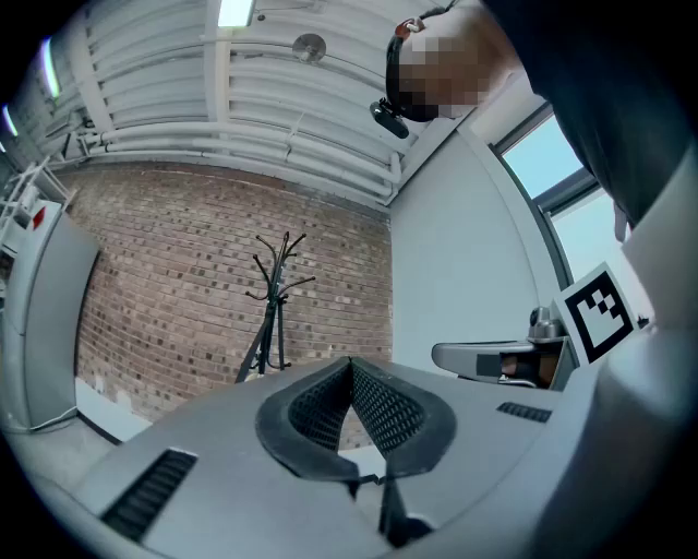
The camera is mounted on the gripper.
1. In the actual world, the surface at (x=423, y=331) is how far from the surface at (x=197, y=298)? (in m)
My estimate is 1.56 m.
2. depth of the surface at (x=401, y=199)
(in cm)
Maybe 164 cm.
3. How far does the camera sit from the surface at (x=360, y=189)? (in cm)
Estimated at 149 cm.
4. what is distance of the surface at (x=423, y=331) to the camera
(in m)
That's 1.08 m.
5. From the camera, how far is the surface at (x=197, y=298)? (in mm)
I'd say 862 mm.
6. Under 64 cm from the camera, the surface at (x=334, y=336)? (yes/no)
No.
